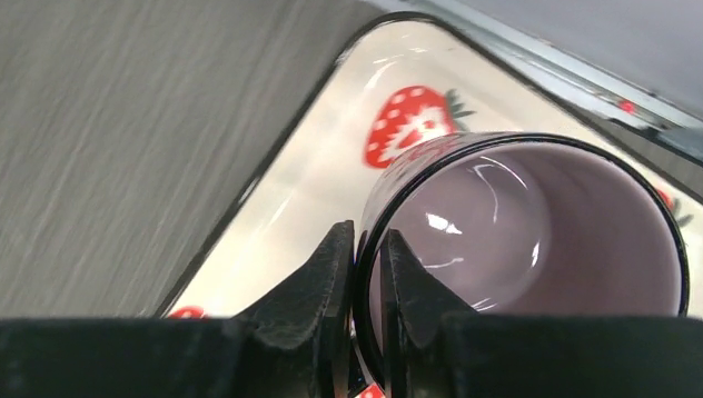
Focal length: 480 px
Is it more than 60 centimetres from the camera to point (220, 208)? No
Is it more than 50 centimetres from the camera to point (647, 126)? No
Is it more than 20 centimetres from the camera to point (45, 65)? Yes
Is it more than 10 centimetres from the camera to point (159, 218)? Yes
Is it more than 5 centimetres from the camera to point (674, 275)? Yes
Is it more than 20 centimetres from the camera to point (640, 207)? No
